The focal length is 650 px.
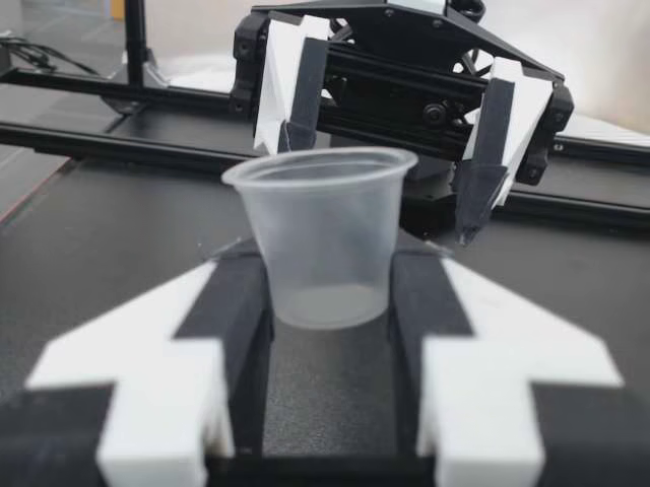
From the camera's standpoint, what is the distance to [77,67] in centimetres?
88.7

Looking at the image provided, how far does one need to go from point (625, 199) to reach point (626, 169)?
0.09m

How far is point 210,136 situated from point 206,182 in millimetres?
118

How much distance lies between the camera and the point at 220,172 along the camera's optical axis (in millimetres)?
654

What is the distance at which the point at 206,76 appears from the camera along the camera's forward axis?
0.86 m

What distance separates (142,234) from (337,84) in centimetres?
31.4

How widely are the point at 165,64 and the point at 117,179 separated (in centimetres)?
28.2

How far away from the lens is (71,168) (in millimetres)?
638

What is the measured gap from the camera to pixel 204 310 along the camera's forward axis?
82 millimetres

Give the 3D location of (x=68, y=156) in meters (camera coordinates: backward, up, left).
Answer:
(-0.676, 0.101, 0.265)

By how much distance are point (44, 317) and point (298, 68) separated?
291 mm

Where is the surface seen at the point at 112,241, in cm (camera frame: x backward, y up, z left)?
(-52.8, 0.9, 17.1)

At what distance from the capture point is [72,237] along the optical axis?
527 mm

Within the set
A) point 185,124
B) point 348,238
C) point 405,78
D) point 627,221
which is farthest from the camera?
point 185,124

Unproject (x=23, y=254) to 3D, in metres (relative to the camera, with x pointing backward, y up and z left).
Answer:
(-0.500, -0.001, 0.230)

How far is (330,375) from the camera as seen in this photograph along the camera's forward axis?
1.362ft

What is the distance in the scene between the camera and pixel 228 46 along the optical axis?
0.87 m

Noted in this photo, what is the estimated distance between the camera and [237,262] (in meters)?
0.10

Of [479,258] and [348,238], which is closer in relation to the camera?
[348,238]

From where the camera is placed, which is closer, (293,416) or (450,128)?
(450,128)

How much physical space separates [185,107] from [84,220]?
0.982ft

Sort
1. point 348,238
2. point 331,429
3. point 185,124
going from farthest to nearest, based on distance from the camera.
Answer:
1. point 185,124
2. point 331,429
3. point 348,238

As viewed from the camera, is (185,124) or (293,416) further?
(185,124)
